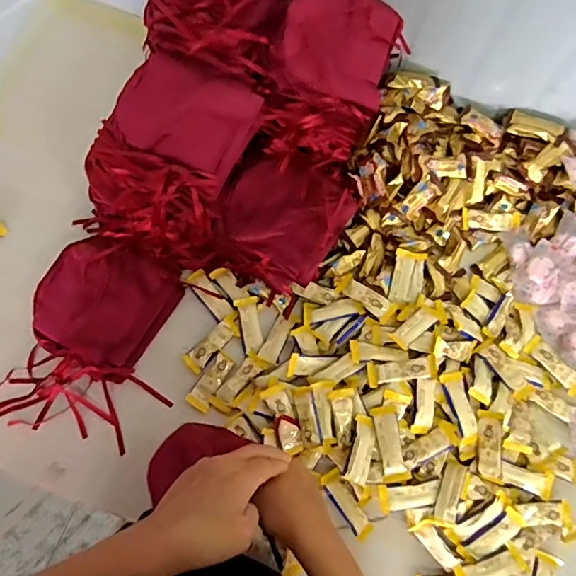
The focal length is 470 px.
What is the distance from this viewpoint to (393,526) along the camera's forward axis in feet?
1.875

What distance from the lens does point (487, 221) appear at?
0.686 m

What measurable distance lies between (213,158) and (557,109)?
48.4 cm

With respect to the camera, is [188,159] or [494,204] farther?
[494,204]

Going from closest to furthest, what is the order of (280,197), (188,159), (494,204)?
1. (188,159)
2. (280,197)
3. (494,204)

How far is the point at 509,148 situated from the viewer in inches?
27.26

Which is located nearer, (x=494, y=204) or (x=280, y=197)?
(x=280, y=197)

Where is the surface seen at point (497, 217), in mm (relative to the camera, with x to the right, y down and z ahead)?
(303, -102, 685)

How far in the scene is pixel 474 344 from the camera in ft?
2.068

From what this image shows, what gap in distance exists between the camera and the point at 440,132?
0.706 meters

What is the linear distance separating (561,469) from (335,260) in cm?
39.3

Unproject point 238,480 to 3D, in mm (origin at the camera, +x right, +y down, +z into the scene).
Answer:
(-37, 146, 359)

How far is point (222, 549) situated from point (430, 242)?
0.485m

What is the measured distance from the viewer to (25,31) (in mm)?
735

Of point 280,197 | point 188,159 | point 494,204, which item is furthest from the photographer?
point 494,204

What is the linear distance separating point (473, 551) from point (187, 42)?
2.231 ft

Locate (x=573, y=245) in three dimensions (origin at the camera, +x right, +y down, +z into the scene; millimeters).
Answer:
(396, -59, 656)

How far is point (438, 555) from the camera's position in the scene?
549 millimetres

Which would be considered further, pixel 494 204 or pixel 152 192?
pixel 494 204

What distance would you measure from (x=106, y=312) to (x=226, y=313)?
0.497ft

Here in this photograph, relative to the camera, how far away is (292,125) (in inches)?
24.42

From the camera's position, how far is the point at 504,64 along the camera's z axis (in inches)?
24.80

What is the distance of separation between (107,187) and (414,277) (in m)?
0.415
